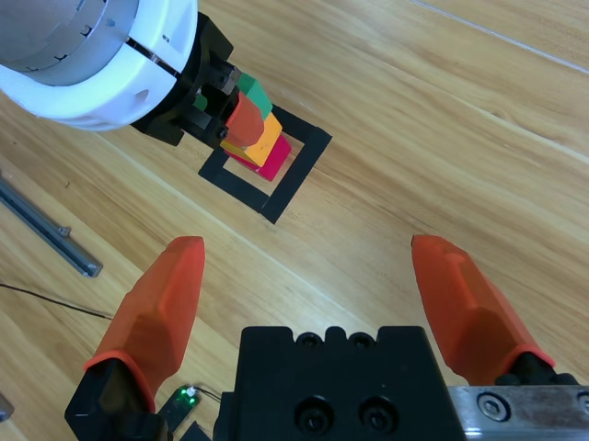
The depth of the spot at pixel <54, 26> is 0.116 metres.
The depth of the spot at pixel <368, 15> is 0.356 metres.
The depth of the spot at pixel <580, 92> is 0.302 metres.
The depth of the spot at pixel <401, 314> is 0.314 metres.
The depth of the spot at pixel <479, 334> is 0.100 metres.
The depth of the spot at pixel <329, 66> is 0.359 metres.
